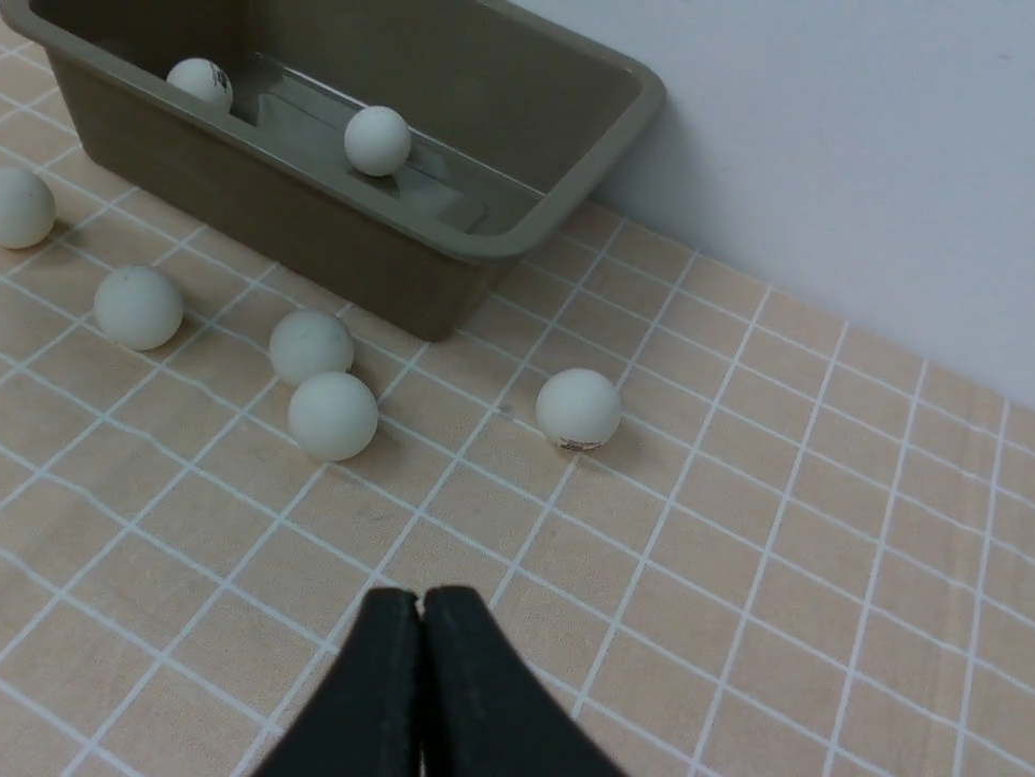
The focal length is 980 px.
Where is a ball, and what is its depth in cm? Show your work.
Location: (332, 411)
Opposite edges: (288, 417), (377, 417)
Apparent span = 377 - 288 = 89 px
Physical span ~ 3.9 cm
Distance = focal length * physical span / apparent span = 980 * 3.9 / 89 = 42.9 cm
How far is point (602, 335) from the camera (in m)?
0.539
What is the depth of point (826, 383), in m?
0.543
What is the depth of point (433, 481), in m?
0.448
